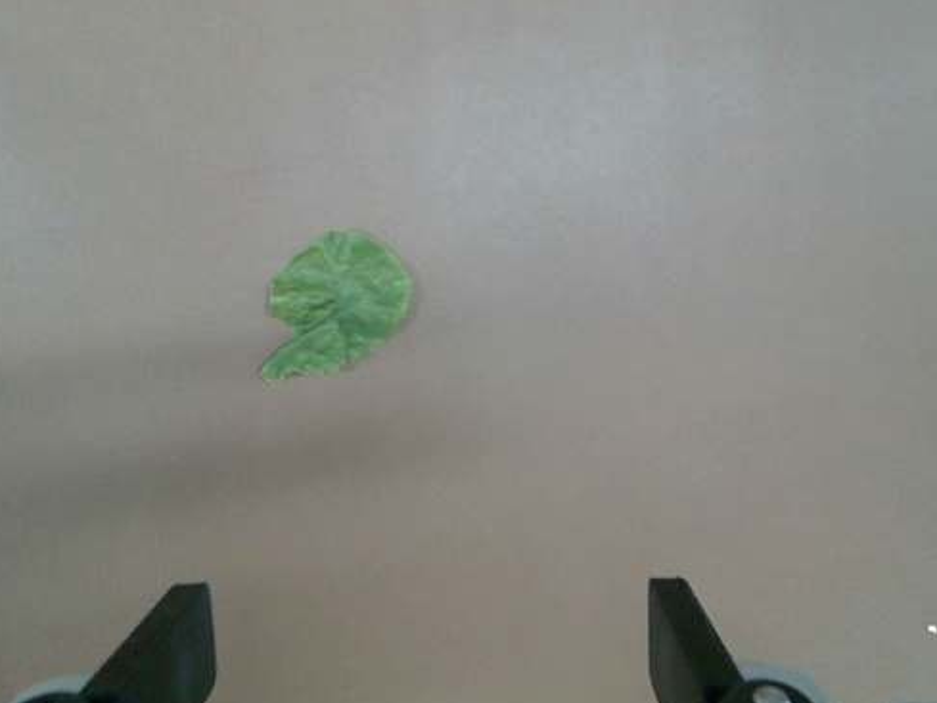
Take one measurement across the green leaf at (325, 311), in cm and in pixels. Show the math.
Actual size ≈ 9.8 cm
Edge pixels: (292, 262), (358, 359)
Size in the image = √((358 - 292)² + (359 - 262)²) = 117 px
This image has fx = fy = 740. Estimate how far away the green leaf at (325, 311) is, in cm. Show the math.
Distance = focal length × actual size / size in the image = 740 × 9.8 / 117 = 62.0 cm
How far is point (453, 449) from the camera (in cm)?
64.8
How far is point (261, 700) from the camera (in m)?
0.67
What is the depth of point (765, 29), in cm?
61.7
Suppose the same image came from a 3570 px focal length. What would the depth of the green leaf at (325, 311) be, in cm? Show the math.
Distance = focal length × actual size / size in the image = 3570 × 9.8 / 117 = 299.0 cm
